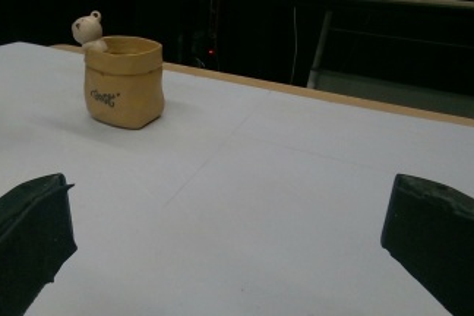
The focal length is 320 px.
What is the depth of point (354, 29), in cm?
147.2
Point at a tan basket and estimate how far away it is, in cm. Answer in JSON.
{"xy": [123, 94], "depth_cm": 30.8}
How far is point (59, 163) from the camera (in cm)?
27.6
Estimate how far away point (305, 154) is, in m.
0.300
